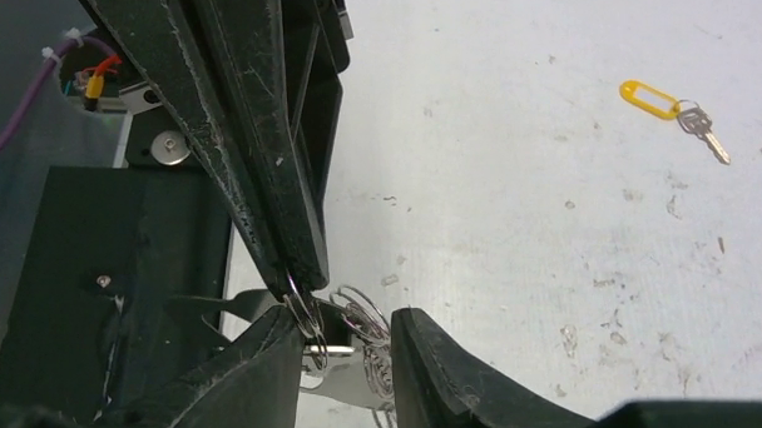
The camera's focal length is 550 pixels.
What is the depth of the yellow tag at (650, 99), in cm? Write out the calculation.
True size ≈ 5.0 cm
Endpoints: (621, 85), (678, 113)
Apparent size = √((678 - 621)² + (113 - 85)²) = 64 px
Depth = focal length × true size / apparent size = 550 × 5.0 / 64 = 43.0 cm
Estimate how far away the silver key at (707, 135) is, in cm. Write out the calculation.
True size ≈ 5.2 cm
Endpoints: (684, 110), (730, 160)
Apparent size = √((730 - 684)² + (160 - 110)²) = 68 px
Depth = focal length × true size / apparent size = 550 × 5.2 / 68 = 42.1 cm
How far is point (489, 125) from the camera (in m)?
0.421
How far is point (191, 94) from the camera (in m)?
0.124
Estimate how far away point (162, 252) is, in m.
0.371
